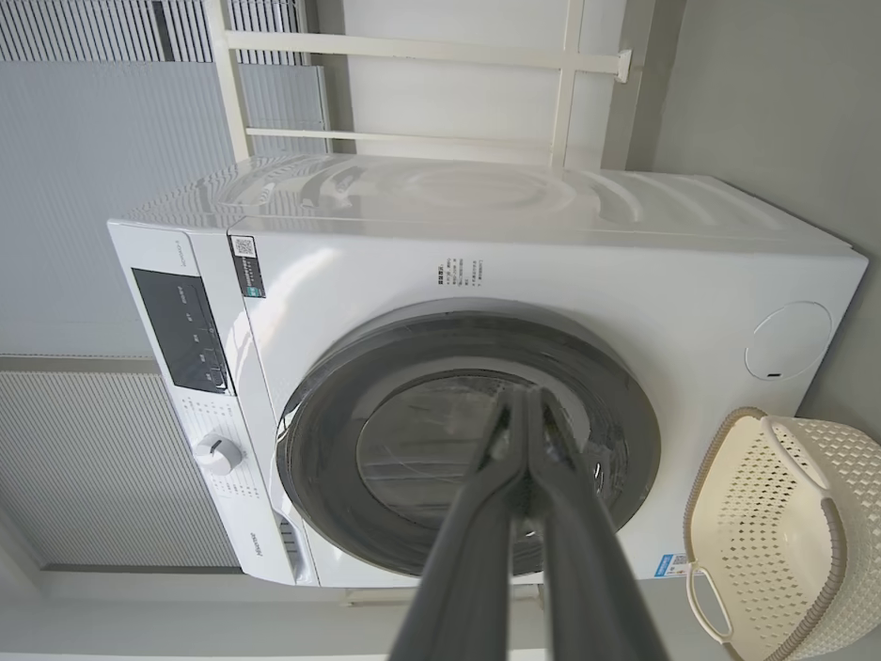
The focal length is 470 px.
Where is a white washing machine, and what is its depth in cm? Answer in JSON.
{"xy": [365, 289], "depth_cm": 45.1}
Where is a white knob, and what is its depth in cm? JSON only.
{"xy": [218, 455], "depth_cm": 53.1}
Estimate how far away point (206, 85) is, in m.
1.012
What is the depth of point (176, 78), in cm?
100.1
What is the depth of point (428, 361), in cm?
46.6
